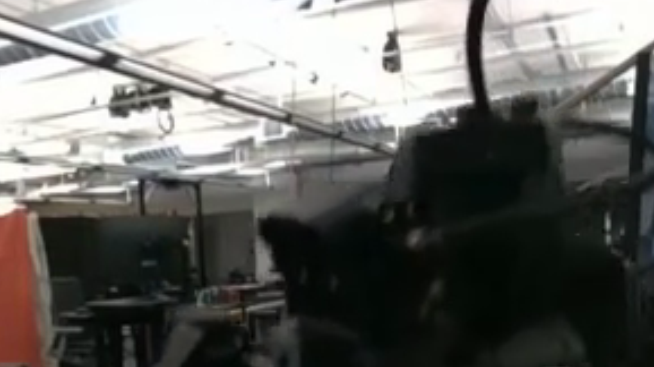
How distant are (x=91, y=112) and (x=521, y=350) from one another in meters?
5.400

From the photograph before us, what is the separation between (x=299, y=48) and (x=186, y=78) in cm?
83.1

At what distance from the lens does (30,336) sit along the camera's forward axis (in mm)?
5024

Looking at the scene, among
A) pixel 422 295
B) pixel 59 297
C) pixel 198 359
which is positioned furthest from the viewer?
pixel 59 297

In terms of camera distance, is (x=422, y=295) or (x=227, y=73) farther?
(x=227, y=73)

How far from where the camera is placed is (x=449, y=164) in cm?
28.3

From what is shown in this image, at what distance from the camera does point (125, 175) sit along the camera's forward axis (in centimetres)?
534.5

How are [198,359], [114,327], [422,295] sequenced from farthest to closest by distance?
[114,327] → [198,359] → [422,295]

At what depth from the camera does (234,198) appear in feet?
17.794

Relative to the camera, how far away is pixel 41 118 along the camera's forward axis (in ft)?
17.262

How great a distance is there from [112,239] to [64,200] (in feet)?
3.996

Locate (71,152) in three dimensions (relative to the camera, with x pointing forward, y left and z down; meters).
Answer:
(5.285, 1.897, -0.235)

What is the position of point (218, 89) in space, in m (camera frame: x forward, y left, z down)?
(5.185, 0.775, -0.652)

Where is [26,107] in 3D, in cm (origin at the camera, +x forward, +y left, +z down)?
(525.5, 222.7, -57.1)

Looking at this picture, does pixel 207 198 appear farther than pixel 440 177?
Yes

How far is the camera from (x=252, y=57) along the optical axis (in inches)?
207.71

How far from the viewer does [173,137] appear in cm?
538.4

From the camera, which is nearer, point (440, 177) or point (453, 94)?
point (440, 177)

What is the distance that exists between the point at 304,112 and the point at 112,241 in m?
1.810

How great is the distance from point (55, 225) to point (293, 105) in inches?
76.51

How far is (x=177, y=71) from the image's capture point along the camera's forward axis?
16.409 feet

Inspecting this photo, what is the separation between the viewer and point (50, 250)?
204.14 inches

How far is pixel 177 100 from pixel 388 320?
5316 mm
